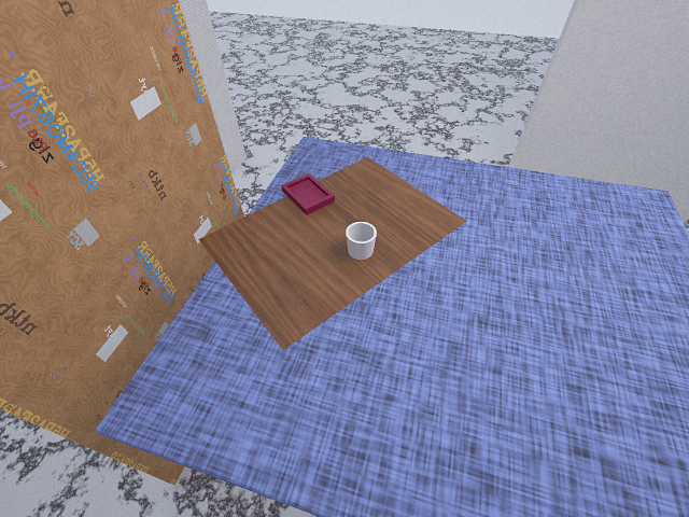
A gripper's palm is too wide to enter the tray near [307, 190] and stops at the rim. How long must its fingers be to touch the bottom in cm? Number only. 0.8
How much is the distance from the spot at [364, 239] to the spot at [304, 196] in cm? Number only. 17.6
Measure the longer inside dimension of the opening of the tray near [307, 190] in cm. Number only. 8.1
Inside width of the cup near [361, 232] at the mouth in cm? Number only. 4.6
